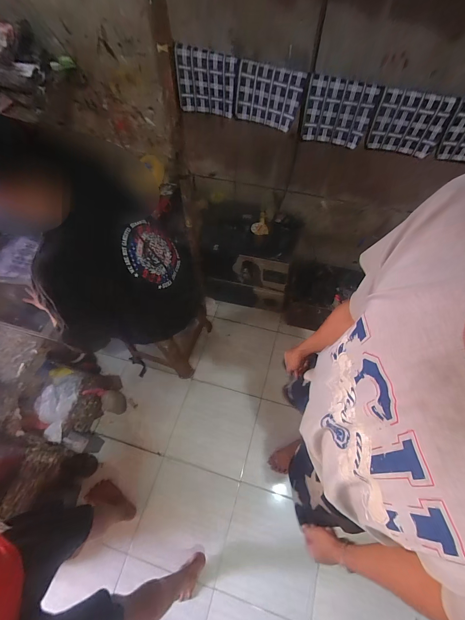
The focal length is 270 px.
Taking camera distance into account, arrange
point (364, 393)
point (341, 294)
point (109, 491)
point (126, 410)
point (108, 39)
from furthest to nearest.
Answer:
point (341, 294), point (126, 410), point (109, 491), point (108, 39), point (364, 393)

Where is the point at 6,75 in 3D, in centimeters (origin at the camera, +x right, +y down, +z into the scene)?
(-86.7, -89.7, 110.3)

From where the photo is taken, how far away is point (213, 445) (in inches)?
57.36

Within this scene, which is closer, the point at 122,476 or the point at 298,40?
the point at 298,40

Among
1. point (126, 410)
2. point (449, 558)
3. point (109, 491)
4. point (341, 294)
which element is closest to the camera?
point (449, 558)

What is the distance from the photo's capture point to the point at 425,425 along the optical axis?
0.210 meters

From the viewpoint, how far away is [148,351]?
1587 mm

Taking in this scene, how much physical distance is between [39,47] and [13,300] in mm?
1151

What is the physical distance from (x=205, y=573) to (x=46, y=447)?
888 millimetres

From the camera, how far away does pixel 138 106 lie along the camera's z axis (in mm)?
1334

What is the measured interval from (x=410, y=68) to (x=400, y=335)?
996 millimetres

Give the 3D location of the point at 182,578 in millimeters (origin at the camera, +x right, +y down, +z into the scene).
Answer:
(-185, 993, 976)

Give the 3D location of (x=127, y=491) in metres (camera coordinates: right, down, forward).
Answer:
(-0.528, 0.915, 1.348)

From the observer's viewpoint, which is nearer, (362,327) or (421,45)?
(362,327)

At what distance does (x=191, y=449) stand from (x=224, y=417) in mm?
235

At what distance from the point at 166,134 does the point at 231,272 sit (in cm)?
73.8

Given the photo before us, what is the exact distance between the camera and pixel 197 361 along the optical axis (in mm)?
1626

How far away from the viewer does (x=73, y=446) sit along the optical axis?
1.256 meters

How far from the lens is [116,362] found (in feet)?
5.537

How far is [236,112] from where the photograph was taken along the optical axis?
0.844 m

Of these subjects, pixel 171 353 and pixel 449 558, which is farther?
pixel 171 353

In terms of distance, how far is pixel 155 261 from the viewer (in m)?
0.866

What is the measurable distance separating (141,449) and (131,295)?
900mm
